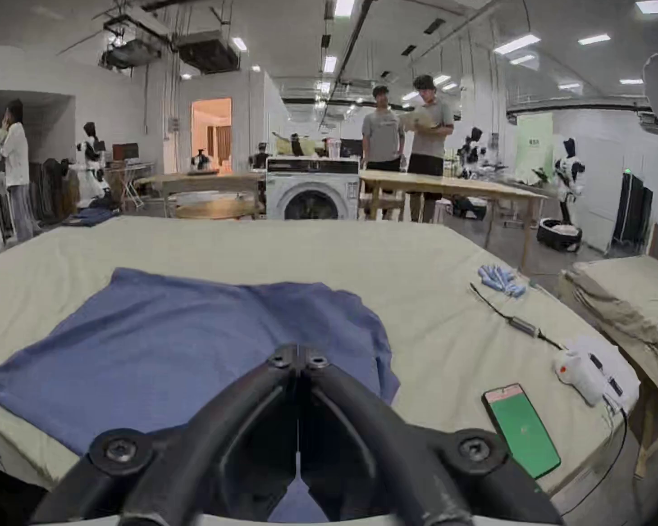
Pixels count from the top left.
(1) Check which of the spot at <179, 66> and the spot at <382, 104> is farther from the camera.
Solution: spot at <179, 66>
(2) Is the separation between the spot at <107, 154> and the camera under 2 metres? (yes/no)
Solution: No.
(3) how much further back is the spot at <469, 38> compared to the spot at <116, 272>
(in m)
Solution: 3.69
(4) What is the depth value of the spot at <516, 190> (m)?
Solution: 1.82
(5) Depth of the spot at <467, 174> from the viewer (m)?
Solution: 3.88
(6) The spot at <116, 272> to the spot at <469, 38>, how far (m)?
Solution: 7.98
